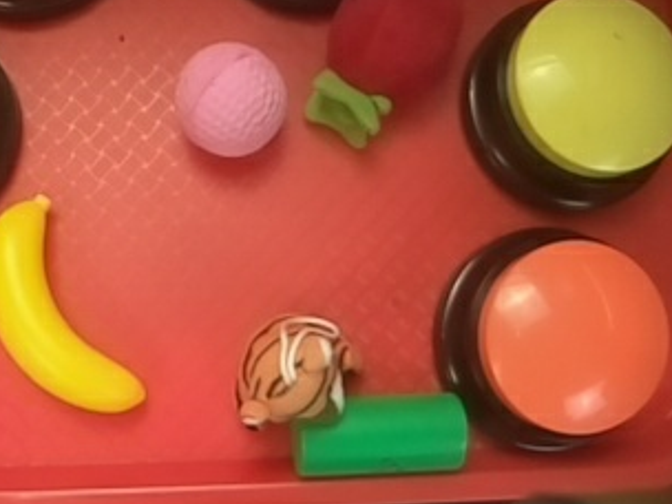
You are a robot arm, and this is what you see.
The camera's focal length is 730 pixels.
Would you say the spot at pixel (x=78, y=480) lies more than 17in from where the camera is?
No
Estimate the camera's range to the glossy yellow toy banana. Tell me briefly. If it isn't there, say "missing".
Somewhere near 10.5in.
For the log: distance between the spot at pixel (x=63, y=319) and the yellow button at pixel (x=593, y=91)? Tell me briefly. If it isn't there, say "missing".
I'd say 8.7in.
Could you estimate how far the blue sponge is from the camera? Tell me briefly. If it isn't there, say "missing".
missing
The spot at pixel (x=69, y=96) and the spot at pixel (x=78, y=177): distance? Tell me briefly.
approx 1.4in
